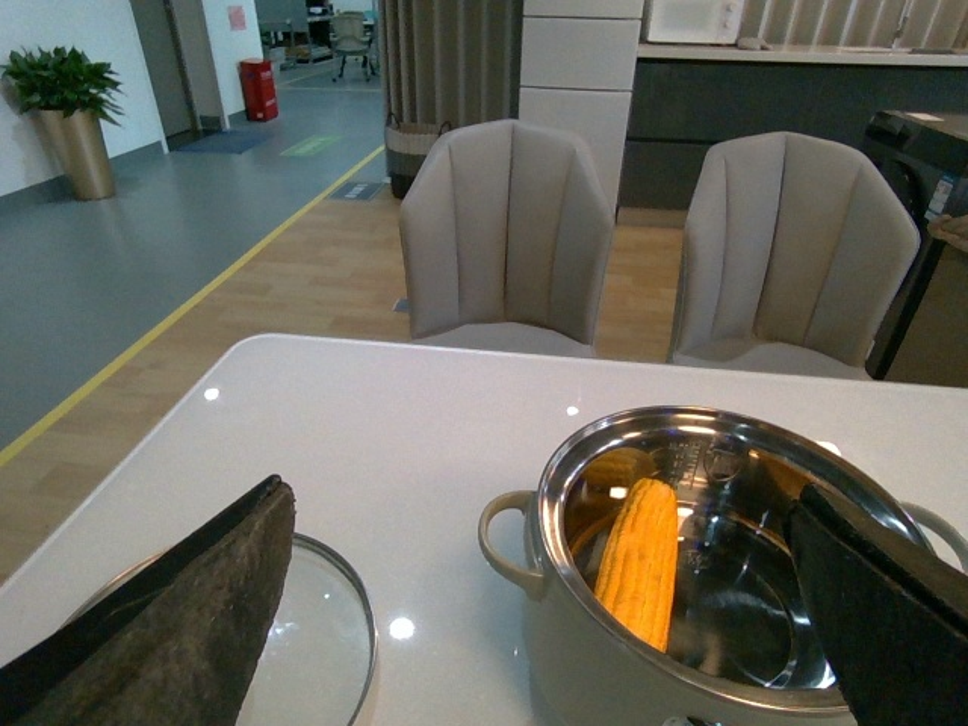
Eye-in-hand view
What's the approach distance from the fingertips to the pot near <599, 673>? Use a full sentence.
Counting only the direction the gripper points, the pot near <599, 673> is ahead of the jaw tips by 128 millimeters.
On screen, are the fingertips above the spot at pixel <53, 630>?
Yes.
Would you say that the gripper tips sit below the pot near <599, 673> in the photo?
No.
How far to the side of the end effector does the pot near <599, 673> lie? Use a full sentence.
To line the gripper up with the pot near <599, 673>, it needs to move 57 millimeters to the right.
